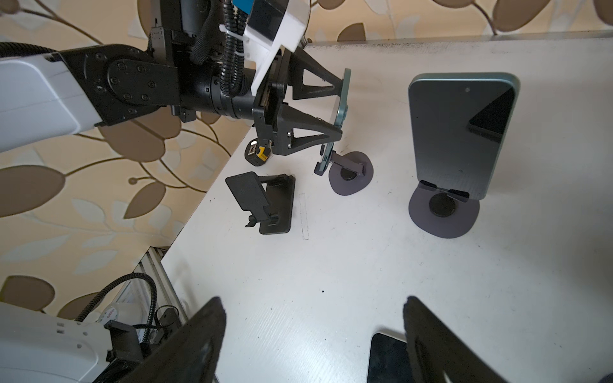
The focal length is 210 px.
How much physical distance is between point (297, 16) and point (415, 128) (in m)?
0.141

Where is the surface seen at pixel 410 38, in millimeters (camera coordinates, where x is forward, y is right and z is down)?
(488, 218, -313)

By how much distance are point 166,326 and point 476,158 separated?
0.584 m

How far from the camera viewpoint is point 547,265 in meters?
0.234

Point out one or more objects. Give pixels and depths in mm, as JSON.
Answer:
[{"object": "stand", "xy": [351, 176], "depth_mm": 388}]

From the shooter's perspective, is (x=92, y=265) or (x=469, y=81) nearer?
(x=469, y=81)

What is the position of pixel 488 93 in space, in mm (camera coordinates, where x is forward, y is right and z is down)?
(147, 119, -59)

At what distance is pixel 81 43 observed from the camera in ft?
1.288

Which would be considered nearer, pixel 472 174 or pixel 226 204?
pixel 472 174

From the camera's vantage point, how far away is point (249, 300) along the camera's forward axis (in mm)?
388

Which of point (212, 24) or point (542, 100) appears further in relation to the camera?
point (542, 100)

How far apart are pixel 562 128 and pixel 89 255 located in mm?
909

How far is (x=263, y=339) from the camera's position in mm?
346

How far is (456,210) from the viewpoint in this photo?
0.294 meters

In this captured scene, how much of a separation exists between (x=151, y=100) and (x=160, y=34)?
0.204 feet

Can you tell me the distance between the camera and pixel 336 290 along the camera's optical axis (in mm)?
325

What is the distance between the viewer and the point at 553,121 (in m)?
0.285

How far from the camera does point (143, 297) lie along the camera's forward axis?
52.0 cm
